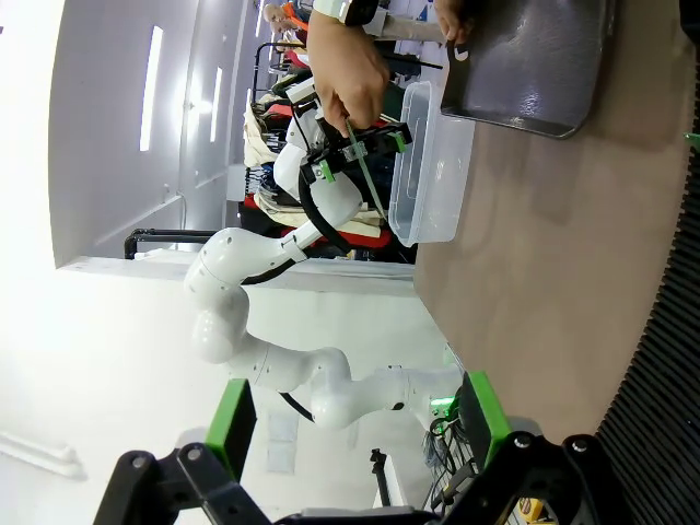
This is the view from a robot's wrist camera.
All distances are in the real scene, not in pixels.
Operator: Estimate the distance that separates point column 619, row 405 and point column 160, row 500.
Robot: 37.3 cm or so.
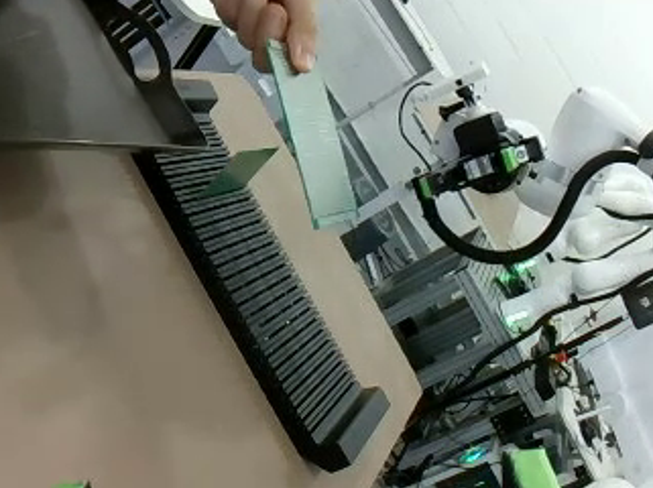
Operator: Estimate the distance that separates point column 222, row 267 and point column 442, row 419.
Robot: 215.5 cm or so.
